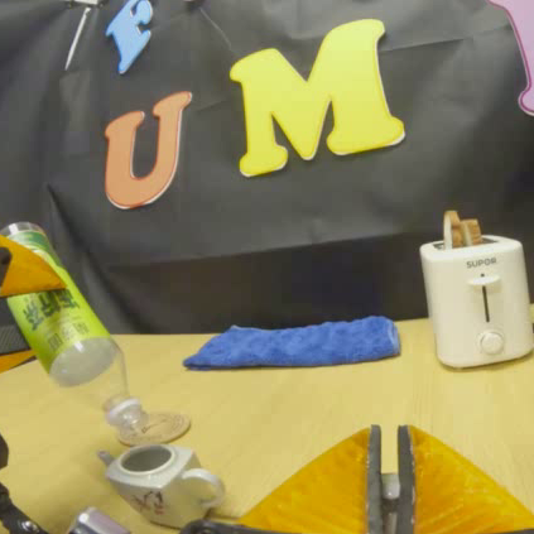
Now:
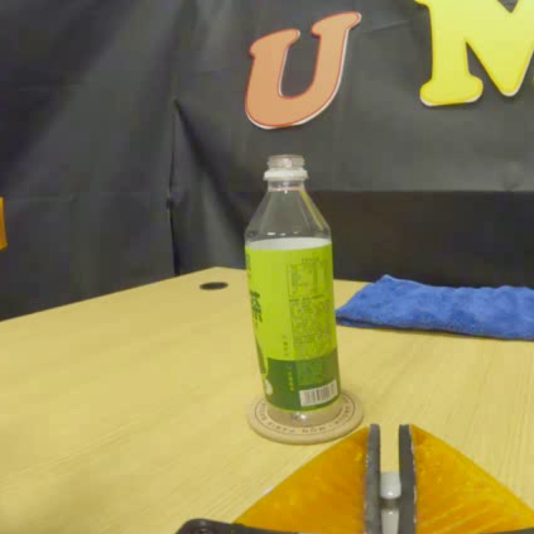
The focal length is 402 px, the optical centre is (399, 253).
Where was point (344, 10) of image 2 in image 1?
[178, 90]
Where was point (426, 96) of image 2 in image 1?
[244, 168]
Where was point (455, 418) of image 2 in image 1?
[250, 427]
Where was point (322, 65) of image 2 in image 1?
[162, 145]
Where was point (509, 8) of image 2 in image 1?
[305, 76]
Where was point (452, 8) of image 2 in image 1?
[259, 82]
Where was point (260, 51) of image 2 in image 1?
[113, 133]
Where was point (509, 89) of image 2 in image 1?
[308, 153]
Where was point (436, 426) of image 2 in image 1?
[236, 433]
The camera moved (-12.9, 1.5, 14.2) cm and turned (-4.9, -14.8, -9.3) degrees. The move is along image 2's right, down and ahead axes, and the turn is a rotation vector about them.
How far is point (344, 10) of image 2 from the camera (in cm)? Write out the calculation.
In image 1: (178, 90)
Lens distortion: too large to triangulate
Depth: about 75.6 cm
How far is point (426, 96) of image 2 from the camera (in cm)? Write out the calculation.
In image 1: (244, 168)
Lens distortion: too large to triangulate
Depth: about 68.4 cm
